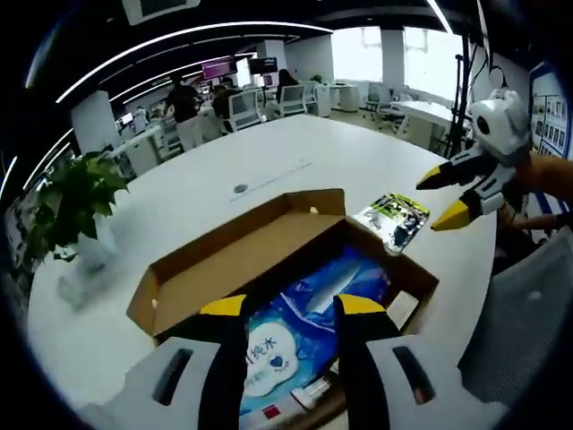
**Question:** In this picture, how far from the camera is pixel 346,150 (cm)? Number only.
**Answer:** 61.5

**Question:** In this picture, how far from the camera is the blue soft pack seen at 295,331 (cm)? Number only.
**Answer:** 18.6

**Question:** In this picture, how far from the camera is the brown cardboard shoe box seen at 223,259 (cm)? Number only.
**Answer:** 27.4

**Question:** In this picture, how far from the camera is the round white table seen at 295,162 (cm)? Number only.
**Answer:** 57.4

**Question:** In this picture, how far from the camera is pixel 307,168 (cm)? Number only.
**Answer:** 53.8

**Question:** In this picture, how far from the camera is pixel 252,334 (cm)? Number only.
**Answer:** 18.6

